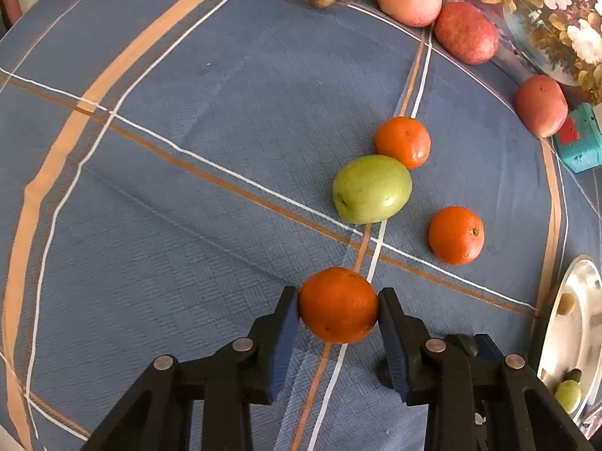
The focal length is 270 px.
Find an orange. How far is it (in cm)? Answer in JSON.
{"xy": [338, 305], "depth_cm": 10.7}
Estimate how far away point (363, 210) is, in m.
0.137
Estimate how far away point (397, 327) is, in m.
0.085
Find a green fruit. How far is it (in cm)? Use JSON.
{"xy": [372, 189], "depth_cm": 13.5}
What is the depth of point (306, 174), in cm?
15.9
